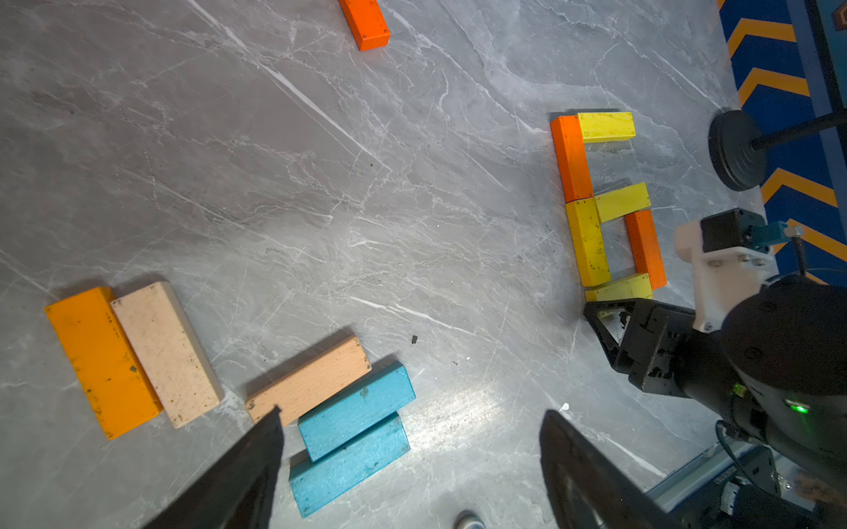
Input: Estimate how much forward motion is left before the fingertips come level with the orange wooden plank at 566,129.
[A] 18.6 centimeters [B] 29.5 centimeters
Output: [B]
Input: Which one's nearer to the gripper jaws — the yellow block at 583,221 or the orange block at 101,355?
[A] the orange block [B] the yellow block
Output: [A]
Input: For the orange wooden plank at 566,129, what's the left/right correction for the gripper?
[A] 17.0 centimeters to the right [B] 17.0 centimeters to the left
Output: [A]
Input: Relative to the claw's center line in the wrist camera, how far up or down is the orange wooden plank at 566,129?
[A] 6.1 centimeters down [B] 6.1 centimeters up
Output: [B]
